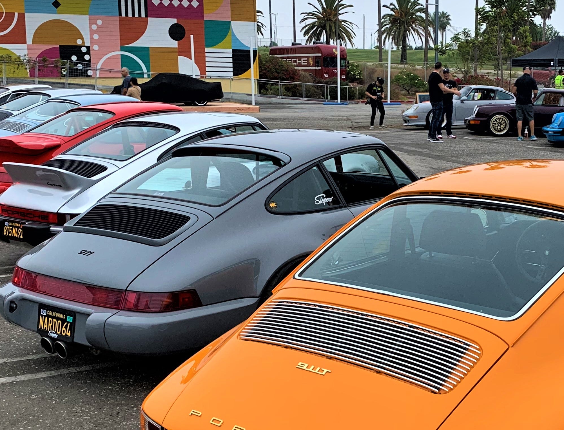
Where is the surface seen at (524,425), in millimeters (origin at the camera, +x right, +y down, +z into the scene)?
(755, 655, 2356)

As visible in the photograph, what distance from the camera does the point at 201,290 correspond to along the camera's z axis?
15.5 feet

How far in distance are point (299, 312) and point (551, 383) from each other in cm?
107

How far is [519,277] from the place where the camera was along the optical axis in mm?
2952

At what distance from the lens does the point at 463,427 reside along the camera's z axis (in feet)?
7.72

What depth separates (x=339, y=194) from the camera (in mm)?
5690

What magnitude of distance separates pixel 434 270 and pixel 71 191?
15.9 feet

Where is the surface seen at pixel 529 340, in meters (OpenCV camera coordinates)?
(0.85, 0.43, 2.62)

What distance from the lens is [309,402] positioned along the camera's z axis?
2.62m

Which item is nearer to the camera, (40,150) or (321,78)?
(40,150)

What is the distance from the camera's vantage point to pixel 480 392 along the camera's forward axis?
2451 millimetres

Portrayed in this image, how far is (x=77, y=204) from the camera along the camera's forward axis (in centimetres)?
709

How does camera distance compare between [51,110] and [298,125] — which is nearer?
[51,110]

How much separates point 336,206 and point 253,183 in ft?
2.10

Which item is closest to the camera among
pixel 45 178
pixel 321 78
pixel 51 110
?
pixel 45 178

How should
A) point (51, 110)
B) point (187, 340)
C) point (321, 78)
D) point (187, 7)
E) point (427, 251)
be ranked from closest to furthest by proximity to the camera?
point (427, 251)
point (187, 340)
point (51, 110)
point (187, 7)
point (321, 78)

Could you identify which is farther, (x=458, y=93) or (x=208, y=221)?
(x=458, y=93)

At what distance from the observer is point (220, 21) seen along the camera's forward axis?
45.3 meters

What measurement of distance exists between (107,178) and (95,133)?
75.6 inches

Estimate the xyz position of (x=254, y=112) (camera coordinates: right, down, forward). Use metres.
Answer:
(-1.10, -4.23, 32.94)

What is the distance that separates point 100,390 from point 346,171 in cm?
232

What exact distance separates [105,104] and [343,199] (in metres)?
5.59

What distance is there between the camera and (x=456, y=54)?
6913 cm
